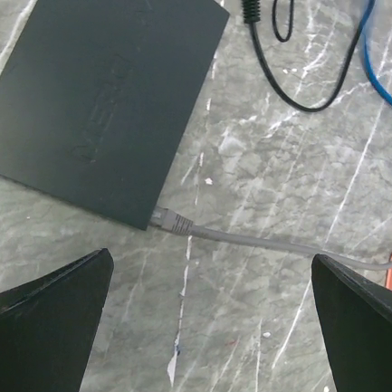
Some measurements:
remaining end effector advance to the flat matte-black rectangular box at (97, 101) (mm) = 93
left/right shift for the flat matte-black rectangular box at (97, 101) (mm; count right as positive) = -65
forward distance from the gripper tips along the gripper's axis to the switch port at (148, 209) (mm) = 60
TCP lateral offset to the switch port at (148, 209) (mm; use signs: + is right) = -40
